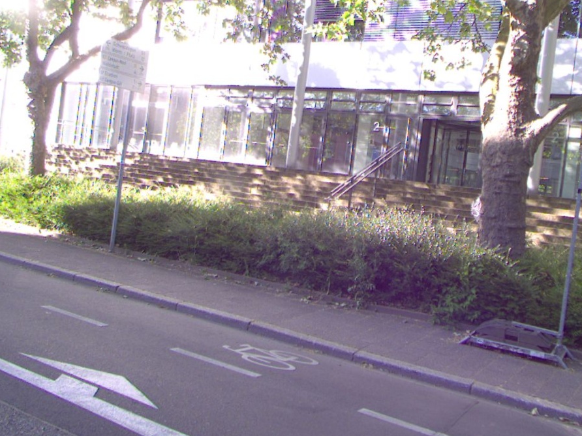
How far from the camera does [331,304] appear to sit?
9.05m

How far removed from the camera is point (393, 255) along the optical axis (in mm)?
8786

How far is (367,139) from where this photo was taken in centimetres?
2431

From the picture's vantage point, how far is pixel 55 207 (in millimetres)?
12654

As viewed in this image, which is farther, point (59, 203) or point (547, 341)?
point (59, 203)

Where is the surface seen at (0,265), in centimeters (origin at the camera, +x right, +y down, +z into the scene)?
(-432, 68, 971)

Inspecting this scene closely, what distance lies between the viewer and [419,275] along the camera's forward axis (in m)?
8.53

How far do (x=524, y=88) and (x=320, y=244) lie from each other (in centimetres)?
359

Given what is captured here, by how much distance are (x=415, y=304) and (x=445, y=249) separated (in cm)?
107

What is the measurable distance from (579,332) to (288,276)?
4252 mm

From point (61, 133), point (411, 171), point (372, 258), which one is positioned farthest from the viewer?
point (61, 133)

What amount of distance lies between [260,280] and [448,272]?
2.94 metres

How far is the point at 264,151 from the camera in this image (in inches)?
1232

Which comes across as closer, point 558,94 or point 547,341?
point 547,341

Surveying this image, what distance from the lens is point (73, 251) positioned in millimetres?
11076

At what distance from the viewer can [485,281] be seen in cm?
808

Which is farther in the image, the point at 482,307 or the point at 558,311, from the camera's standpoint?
the point at 482,307

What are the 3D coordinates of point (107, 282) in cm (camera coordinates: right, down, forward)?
(-251, 85, 892)

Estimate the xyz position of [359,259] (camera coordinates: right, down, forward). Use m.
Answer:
(0.91, 0.53, 8.56)

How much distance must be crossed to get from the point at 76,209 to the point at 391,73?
13854mm

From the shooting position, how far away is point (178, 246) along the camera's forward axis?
10813 millimetres

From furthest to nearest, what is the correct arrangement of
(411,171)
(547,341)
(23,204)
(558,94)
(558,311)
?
(411,171), (558,94), (23,204), (558,311), (547,341)

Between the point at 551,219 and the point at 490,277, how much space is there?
7809 millimetres
